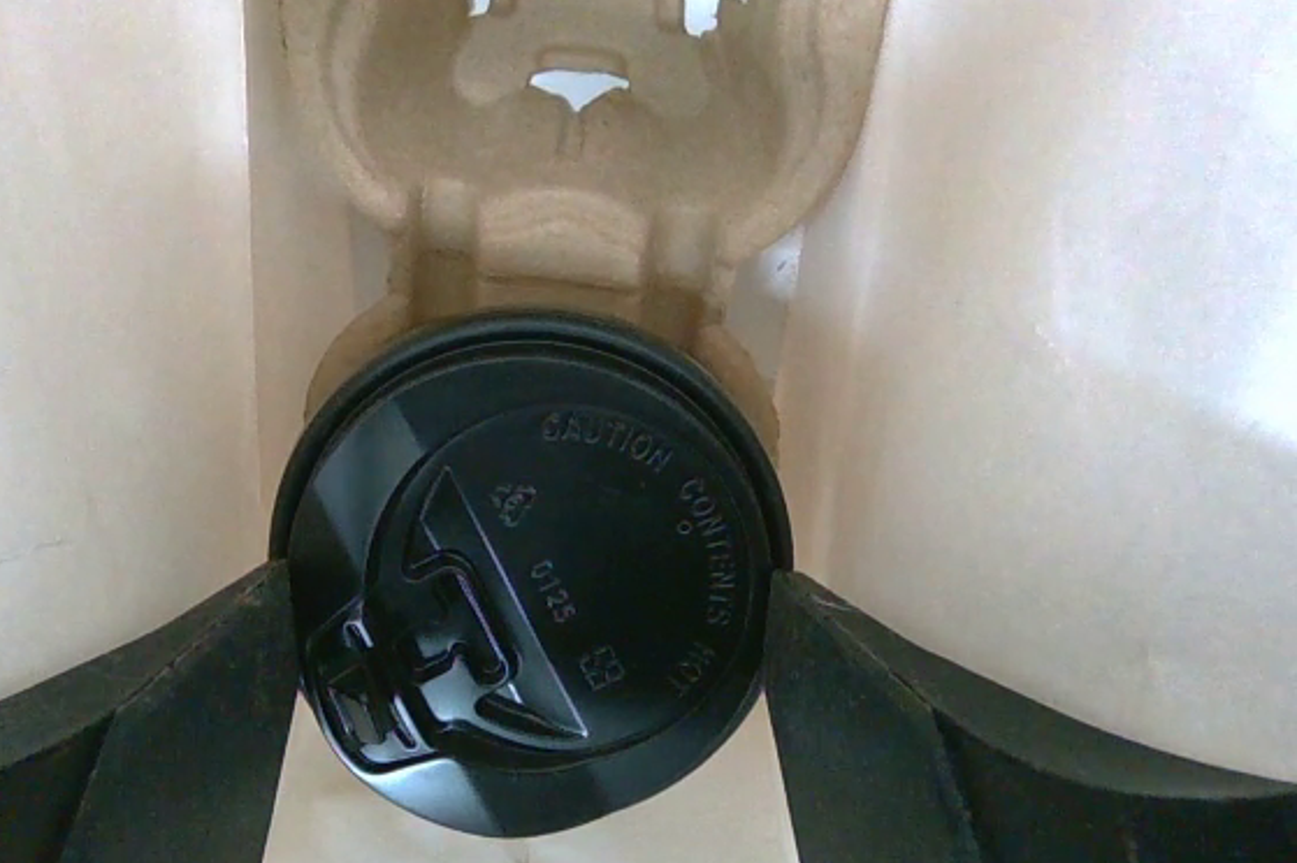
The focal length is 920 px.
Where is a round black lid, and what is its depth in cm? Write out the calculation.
Location: (532, 520)
Edge pixels: (478, 316), (595, 818)
Size in the image = sqrt((595 - 478)^2 + (818 - 316)^2) = 515 px
Real size: about 8.3 cm
Depth = focal length * real size / size in the image = 920 * 8.3 / 515 = 14.8 cm
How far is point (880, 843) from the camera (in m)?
0.10
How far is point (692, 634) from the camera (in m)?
0.14
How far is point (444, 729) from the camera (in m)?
0.15
